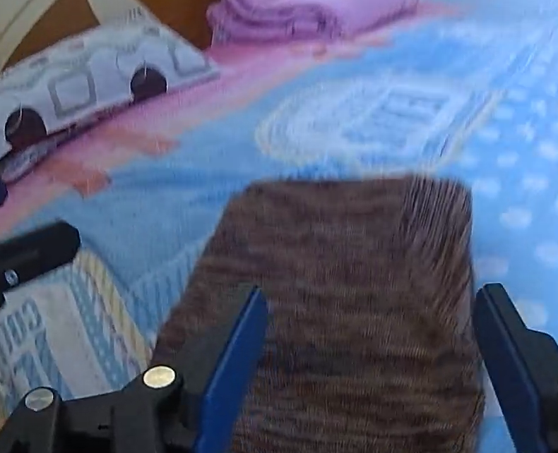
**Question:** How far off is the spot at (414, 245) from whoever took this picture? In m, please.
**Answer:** Looks like 0.29 m.

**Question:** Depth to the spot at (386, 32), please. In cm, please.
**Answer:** The depth is 101 cm.

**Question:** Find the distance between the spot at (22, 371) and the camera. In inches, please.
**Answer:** Its depth is about 12 in.

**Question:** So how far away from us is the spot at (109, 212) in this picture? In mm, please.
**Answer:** Around 476 mm.

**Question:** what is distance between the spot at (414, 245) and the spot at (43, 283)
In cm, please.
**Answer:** About 35 cm.

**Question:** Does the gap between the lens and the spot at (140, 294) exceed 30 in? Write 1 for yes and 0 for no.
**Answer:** 0

